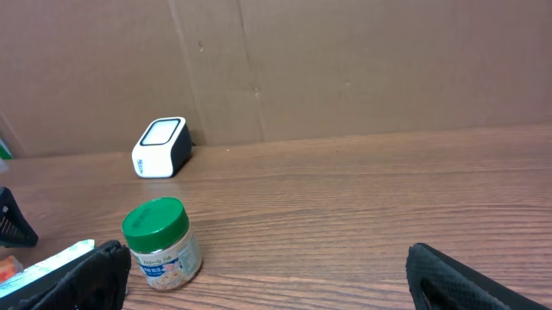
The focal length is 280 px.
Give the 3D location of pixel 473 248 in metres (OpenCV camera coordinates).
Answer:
(0.218, 0.103, 0.302)

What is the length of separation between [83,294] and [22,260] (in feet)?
1.536

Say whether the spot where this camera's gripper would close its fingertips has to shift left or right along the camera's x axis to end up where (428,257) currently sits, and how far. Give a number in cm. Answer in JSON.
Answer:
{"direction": "right", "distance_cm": 4.7}

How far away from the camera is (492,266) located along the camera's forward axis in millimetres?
279

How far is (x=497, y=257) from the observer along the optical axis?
288mm

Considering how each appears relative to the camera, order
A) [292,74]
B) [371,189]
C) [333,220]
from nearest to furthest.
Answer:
1. [333,220]
2. [371,189]
3. [292,74]

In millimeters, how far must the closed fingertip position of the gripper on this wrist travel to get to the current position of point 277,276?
237

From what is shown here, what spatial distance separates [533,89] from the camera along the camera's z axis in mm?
512

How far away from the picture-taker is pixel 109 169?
651mm

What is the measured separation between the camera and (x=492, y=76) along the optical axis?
51.5cm

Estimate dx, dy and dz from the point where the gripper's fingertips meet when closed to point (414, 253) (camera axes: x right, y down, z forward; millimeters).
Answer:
(47, -2, -3)

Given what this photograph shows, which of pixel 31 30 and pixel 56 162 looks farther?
pixel 56 162

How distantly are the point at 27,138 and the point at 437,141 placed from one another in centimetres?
108.5

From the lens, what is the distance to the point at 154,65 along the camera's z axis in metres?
0.630

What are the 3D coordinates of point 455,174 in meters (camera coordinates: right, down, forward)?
(0.281, 0.032, 0.427)

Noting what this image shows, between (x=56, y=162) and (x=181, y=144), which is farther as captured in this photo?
(x=56, y=162)

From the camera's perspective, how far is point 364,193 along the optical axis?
16.55 inches

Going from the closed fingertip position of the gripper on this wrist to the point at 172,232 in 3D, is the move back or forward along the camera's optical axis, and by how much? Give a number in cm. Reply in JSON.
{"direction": "forward", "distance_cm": 19.3}

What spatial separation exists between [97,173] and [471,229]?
2.338ft

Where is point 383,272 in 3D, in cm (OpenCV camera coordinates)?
(11.6, 12.5, 29.3)

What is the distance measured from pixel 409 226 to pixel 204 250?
0.855 ft

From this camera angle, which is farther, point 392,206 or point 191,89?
point 191,89

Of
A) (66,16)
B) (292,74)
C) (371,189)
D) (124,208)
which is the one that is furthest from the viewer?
(66,16)

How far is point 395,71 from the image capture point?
21.32 inches

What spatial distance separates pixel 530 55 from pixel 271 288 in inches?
23.12

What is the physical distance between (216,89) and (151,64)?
0.159m

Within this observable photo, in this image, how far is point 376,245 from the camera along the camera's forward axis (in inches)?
12.83
